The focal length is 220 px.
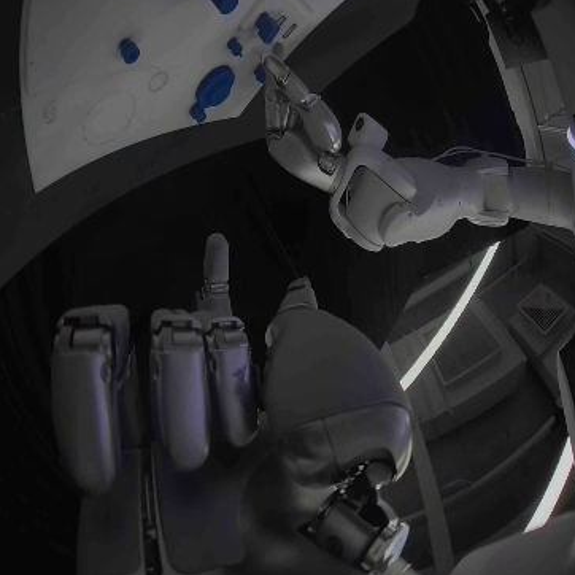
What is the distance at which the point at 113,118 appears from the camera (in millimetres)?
149

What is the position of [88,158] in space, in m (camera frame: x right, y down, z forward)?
(-0.220, -0.120, 0.155)

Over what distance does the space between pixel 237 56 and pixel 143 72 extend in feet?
0.448

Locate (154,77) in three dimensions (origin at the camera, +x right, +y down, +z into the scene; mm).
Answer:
(-132, -179, 152)

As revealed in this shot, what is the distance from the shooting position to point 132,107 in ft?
0.525

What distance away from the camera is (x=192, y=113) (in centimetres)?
25.2

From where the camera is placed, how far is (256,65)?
27.0 centimetres

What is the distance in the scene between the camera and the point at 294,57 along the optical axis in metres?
0.320

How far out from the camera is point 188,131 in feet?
0.997

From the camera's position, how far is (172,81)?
0.583 ft

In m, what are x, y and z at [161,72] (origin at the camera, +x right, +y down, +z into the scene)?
(-0.126, -0.183, 0.153)

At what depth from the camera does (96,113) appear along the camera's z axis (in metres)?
0.123

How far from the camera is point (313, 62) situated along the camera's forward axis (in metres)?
0.385
